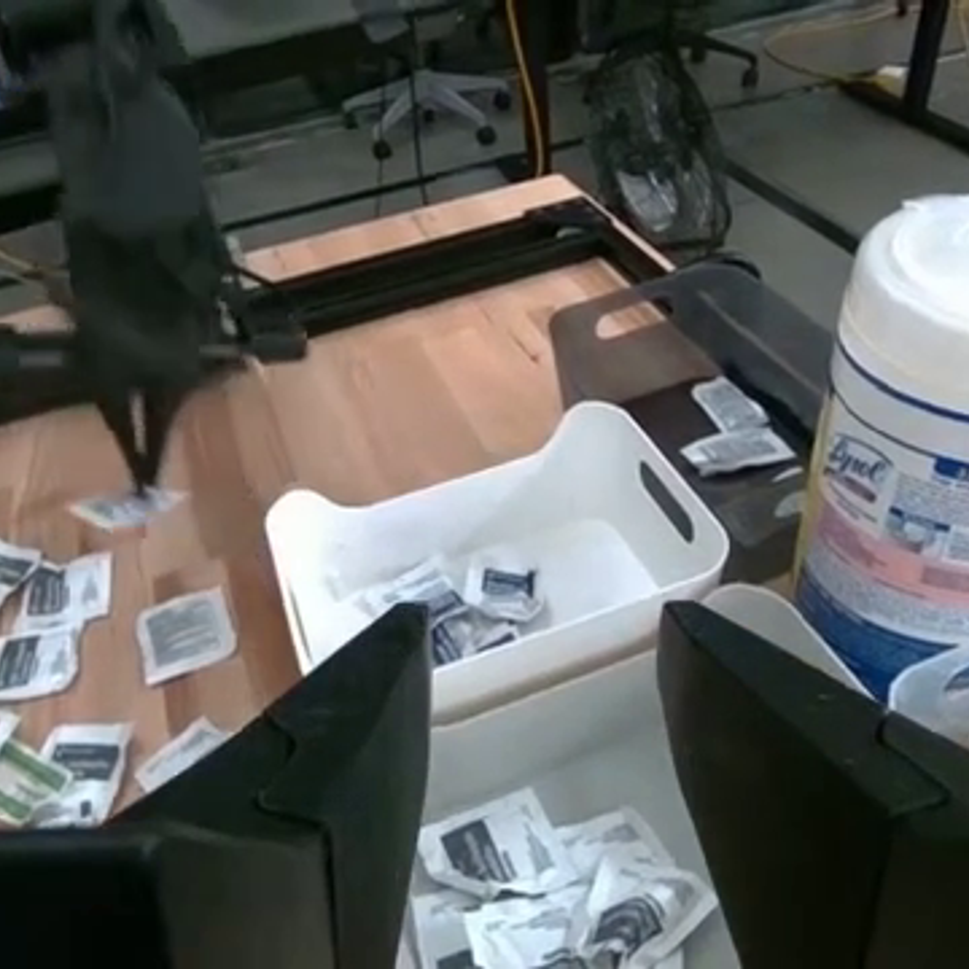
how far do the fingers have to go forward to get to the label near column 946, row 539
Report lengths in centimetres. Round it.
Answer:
19 cm
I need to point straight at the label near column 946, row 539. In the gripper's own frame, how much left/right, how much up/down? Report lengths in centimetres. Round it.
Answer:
Right 16 cm, then down 7 cm
